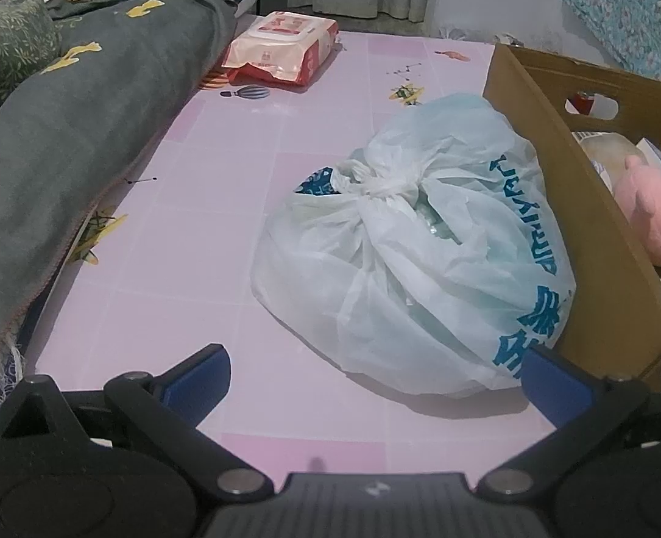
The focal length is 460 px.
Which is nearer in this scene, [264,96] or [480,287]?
[480,287]

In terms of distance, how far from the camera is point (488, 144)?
28.1 cm

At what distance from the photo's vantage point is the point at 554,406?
11.1cm

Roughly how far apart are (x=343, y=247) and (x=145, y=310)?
150 mm

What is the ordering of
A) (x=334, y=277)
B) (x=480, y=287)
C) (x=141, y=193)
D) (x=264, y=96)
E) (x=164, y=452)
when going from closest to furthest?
(x=164, y=452) < (x=480, y=287) < (x=334, y=277) < (x=141, y=193) < (x=264, y=96)

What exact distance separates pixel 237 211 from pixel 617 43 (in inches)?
59.27

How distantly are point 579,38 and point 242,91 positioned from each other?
1665 millimetres

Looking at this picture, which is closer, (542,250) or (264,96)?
(542,250)

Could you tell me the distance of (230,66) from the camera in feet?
1.735

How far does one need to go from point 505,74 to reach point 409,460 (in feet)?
1.183

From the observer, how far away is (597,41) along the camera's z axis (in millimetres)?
1357

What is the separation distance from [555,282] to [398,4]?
2.258 meters

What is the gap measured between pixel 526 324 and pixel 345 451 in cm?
12.4

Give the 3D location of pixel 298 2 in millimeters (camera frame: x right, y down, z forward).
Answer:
(-198, -1387, 2110)

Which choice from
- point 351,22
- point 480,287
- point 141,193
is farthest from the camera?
point 351,22

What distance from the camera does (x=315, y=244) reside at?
279 millimetres

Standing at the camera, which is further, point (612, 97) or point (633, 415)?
point (612, 97)

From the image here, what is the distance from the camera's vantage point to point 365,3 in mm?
2068

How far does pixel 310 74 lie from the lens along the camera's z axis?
554mm

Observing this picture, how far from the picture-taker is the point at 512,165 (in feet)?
0.909

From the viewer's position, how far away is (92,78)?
1.255 feet

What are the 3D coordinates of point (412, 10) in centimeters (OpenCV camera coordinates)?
(39.3, -131.2, 203.7)

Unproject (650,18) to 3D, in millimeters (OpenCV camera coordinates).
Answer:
(976, -772, 996)
